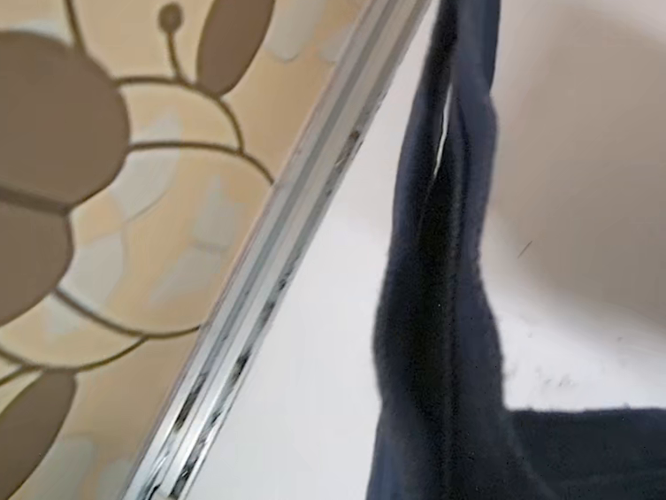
### depth of pixel (235,127)
I need it in millimeters.
454 millimetres

### Give the depth of pixel (105,479) relative to the camera. I need it in millimeters.
518 millimetres

### Pixel (126,442) and pixel (238,37): which is further from the camera?
Pixel (126,442)

### Less than 500 millimetres from the camera: is that where pixel (593,111) is?
Yes

### What's the distance from my viewpoint to pixel (155,172) (millimeters)?
411 millimetres

### Determine whether pixel (218,277) is positioned at a distance of less than 900 millimetres from the camera.
Yes

### What's the 3D distance pixel (593,111) to pixel (155,172) (millimeters)?
295 millimetres

